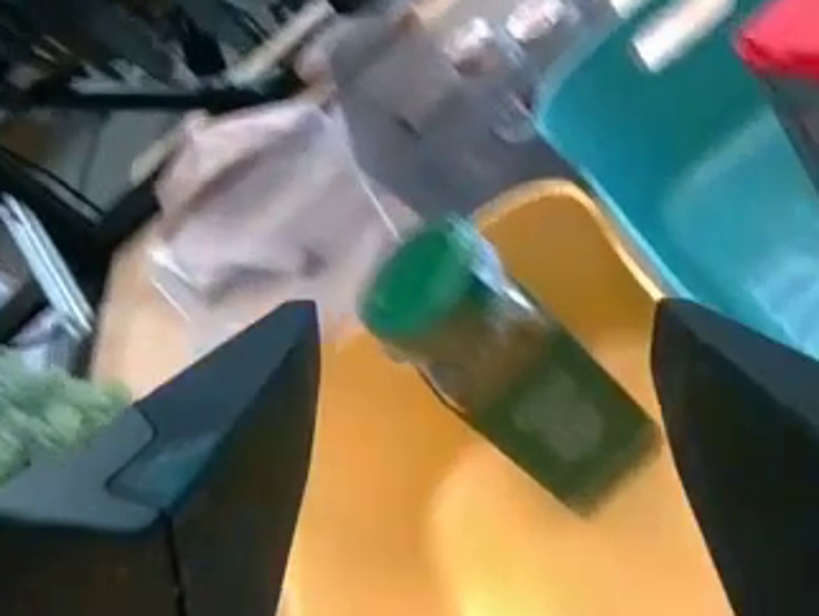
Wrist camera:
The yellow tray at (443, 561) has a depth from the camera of 31 centimetres.
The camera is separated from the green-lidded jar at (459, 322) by 24 centimetres.
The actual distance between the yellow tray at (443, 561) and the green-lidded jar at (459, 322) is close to 13 centimetres.
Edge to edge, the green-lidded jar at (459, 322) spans 4 centimetres.
